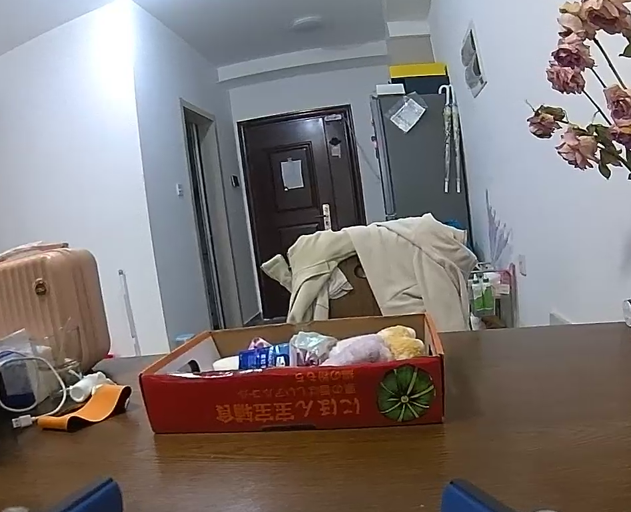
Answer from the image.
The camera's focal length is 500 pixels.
1. please estimate depth for the spot at pixel (x=245, y=285)
I need it in meters. Leave out the unit.
4.82
2. Out of the spot at pixel (x=362, y=218) and the spot at pixel (x=165, y=325), which is closer in?
spot at pixel (x=165, y=325)
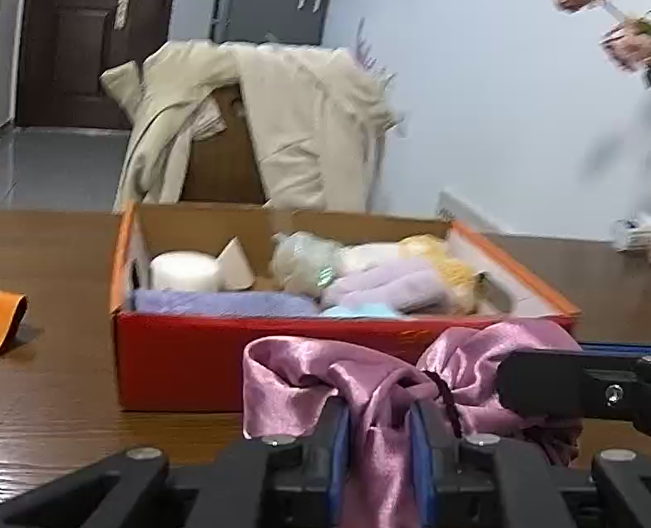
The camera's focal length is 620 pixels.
3. please estimate depth for the spot at pixel (x=61, y=18)
I need it in meters. Leave out the unit.
4.12
4. Out of the spot at pixel (x=229, y=210) and the spot at pixel (x=149, y=424), which is closer in?
spot at pixel (x=149, y=424)
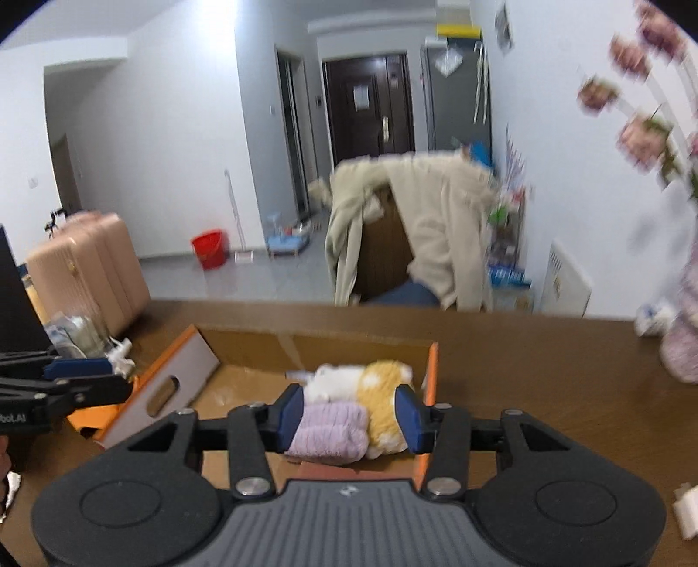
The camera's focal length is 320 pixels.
5. please estimate depth for the spot at pixel (x=487, y=129)
I need it in meters. Leave out the unit.
2.21
6. Out of the spot at pixel (x=179, y=280) and the spot at pixel (x=553, y=82), which is closer in?
spot at pixel (x=553, y=82)
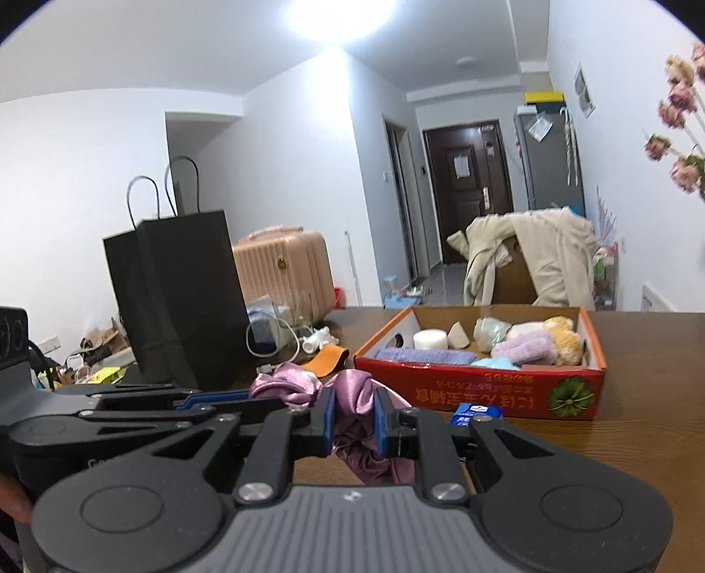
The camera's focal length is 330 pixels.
7. please estimate depth for the spot at pixel (x=339, y=71)
I need it in meters. Leave out the unit.
2.42
8. Out of the spot at pixel (x=440, y=109) and the spot at pixel (x=236, y=157), which is closer in?
spot at pixel (x=236, y=157)
